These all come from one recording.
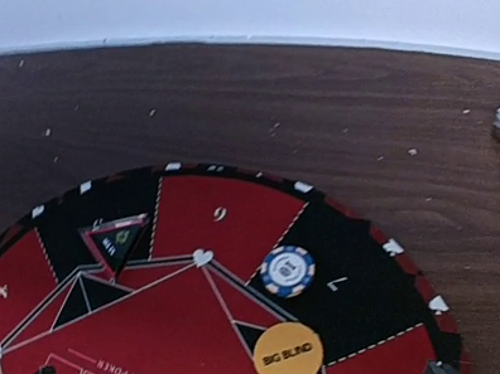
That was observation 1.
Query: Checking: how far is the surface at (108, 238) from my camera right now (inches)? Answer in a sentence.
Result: In camera coordinates, the surface at (108, 238) has a depth of 14.3 inches.
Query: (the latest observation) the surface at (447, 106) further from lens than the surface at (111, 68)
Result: No.
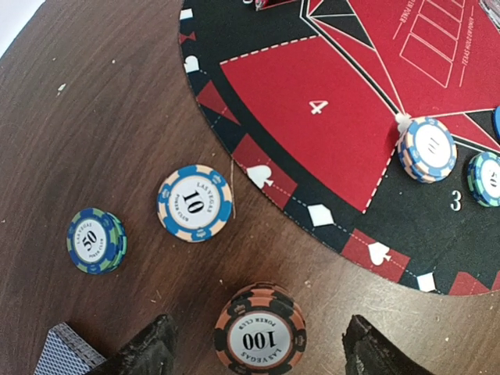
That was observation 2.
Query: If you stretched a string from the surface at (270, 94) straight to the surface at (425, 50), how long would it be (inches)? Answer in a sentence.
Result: The surface at (270, 94) and the surface at (425, 50) are 5.7 inches apart.
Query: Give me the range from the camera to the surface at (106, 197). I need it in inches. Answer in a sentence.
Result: The distance between the lens and the surface at (106, 197) is 6.1 inches.
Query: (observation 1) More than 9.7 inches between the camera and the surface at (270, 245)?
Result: Yes.
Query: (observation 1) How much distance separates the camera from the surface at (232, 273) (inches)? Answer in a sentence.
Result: Seen from the camera, the surface at (232, 273) lies at a depth of 13.1 inches.
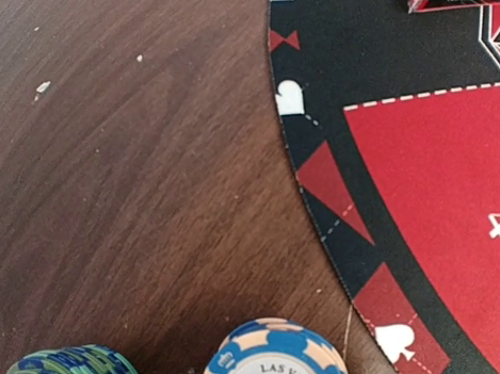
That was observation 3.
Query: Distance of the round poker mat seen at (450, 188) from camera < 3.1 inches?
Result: No.
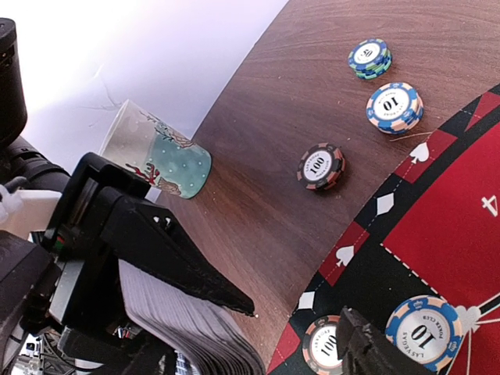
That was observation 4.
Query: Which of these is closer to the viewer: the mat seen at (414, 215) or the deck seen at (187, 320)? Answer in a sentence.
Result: Weighing the mat seen at (414, 215) against the deck seen at (187, 320) for camera distance, the nearer is the deck.
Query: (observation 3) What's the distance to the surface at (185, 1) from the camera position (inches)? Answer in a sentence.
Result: The surface at (185, 1) lies at roughly 6.2 inches from the camera.
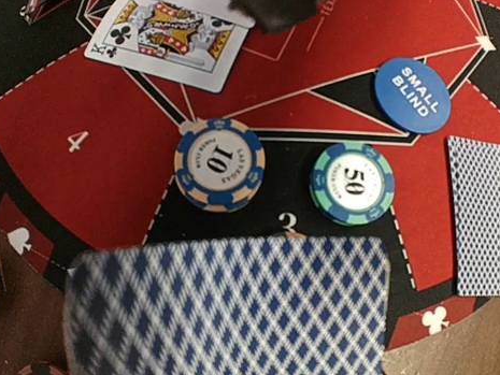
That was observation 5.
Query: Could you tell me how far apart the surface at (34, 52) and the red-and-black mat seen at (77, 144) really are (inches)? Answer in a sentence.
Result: As the crow flies, the surface at (34, 52) to the red-and-black mat seen at (77, 144) is 2.9 inches.
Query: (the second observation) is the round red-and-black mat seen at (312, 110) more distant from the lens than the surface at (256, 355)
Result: Yes.
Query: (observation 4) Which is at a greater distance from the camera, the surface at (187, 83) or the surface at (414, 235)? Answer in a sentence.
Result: Depth comparison of the surface at (187, 83) and the surface at (414, 235): the farther is the surface at (187, 83).
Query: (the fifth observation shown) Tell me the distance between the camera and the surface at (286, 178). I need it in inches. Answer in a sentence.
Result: The surface at (286, 178) lies at roughly 6.7 inches from the camera.
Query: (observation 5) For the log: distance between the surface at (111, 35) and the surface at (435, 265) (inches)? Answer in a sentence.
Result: The Euclidean distance from the surface at (111, 35) to the surface at (435, 265) measures 8.5 inches.
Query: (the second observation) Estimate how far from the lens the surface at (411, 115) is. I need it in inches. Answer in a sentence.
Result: The estimated depth of the surface at (411, 115) from the camera is 6.1 inches.
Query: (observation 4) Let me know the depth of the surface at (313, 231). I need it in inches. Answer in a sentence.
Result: In camera coordinates, the surface at (313, 231) has a depth of 7.6 inches.
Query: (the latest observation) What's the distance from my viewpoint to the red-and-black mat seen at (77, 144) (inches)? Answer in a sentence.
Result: The distance between the lens and the red-and-black mat seen at (77, 144) is 6.8 inches.
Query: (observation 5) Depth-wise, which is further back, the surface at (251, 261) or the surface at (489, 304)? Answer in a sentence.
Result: In terms of distance to the camera, between the surface at (251, 261) and the surface at (489, 304) the larger belongs to the surface at (489, 304).
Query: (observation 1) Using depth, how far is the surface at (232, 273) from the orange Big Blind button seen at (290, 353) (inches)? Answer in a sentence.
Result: The vector from the surface at (232, 273) to the orange Big Blind button seen at (290, 353) has a length of 3.1 inches.
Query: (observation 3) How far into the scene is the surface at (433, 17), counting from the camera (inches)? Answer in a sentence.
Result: The image puts the surface at (433, 17) at a depth of 5.3 inches.
